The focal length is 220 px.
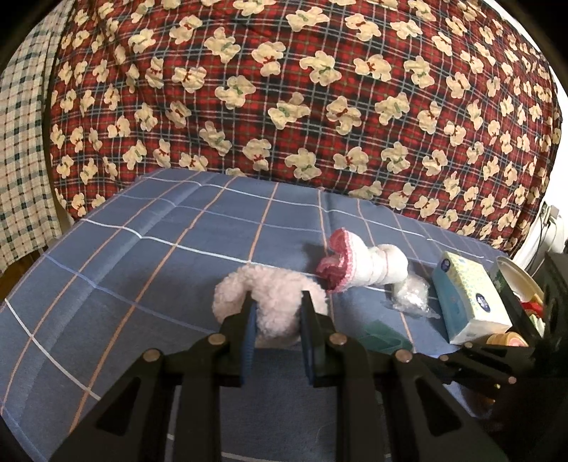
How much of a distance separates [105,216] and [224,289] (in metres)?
0.263

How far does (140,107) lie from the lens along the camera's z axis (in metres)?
0.365

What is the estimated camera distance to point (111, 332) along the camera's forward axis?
128 millimetres

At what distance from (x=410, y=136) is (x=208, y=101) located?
16.29 inches

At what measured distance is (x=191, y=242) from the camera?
0.797 ft

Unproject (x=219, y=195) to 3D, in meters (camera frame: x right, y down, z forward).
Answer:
(-0.099, -0.080, 0.356)

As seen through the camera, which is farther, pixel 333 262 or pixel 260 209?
pixel 260 209

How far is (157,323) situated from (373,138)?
0.453 meters

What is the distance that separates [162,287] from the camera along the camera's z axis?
18.1cm

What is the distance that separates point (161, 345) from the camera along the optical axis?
13.6cm

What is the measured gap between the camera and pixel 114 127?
38.3 cm

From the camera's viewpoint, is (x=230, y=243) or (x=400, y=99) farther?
(x=400, y=99)

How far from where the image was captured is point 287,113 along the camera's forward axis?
353 millimetres

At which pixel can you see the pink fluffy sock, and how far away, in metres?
[273,302], 0.102 metres

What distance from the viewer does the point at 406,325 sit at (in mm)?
192

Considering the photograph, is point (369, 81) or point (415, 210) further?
point (415, 210)

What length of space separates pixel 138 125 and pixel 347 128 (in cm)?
47.8

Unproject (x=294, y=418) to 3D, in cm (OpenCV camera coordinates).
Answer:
(1.1, 11.8, 11.1)
